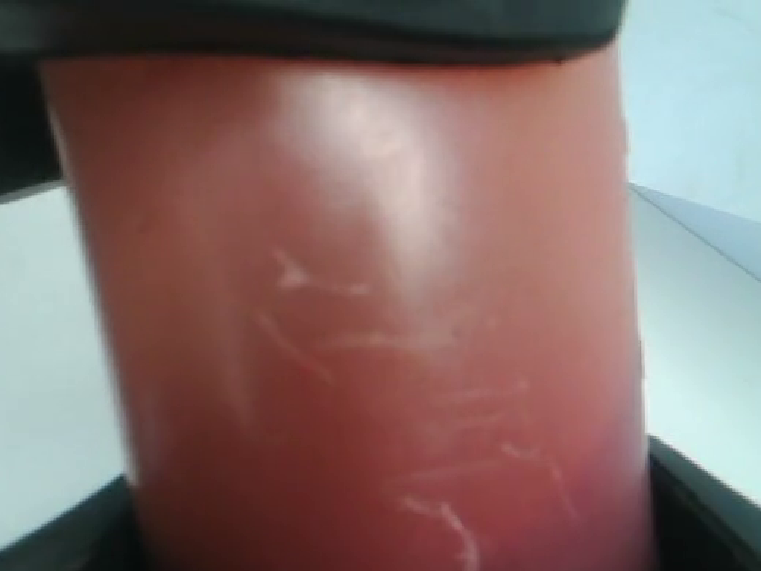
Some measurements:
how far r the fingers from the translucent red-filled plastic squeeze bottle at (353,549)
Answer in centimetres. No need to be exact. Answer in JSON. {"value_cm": 4}
